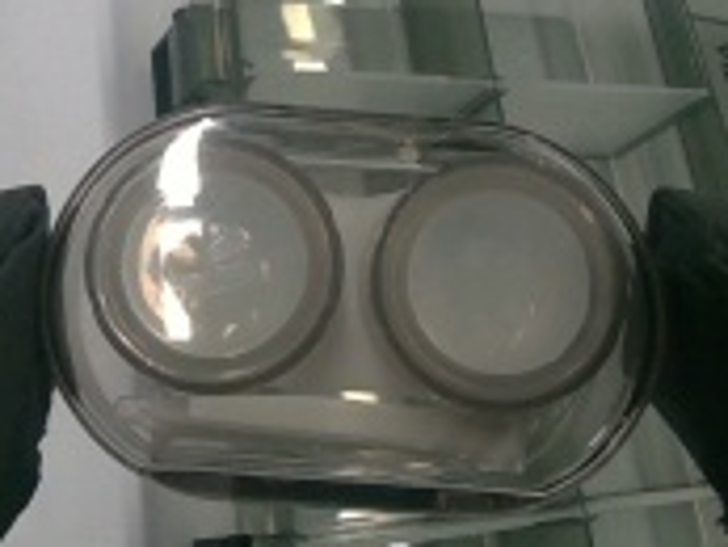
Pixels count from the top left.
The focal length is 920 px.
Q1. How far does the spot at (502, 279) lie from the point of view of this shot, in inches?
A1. Depth: 3.5 inches.

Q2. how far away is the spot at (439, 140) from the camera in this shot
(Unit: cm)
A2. About 9.2 centimeters.

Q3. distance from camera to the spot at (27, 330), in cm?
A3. Looks like 8.3 centimeters.

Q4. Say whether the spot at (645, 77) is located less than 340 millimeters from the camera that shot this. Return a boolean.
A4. True

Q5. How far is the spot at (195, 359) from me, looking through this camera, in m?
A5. Approximately 0.085 meters.

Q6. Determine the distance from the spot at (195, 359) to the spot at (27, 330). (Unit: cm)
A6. About 1.6 centimeters, straight-line.

